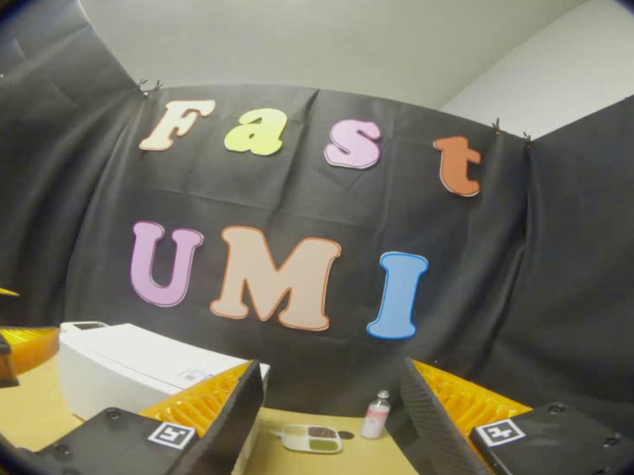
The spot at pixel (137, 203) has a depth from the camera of 85.4cm.
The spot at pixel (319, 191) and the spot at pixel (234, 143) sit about 37.9cm from each other.
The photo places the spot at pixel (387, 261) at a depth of 86.1cm.
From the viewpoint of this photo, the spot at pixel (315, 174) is 92.0cm away.
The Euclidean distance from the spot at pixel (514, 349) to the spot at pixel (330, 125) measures 112.3cm.
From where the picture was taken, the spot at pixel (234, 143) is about 93.0cm away.
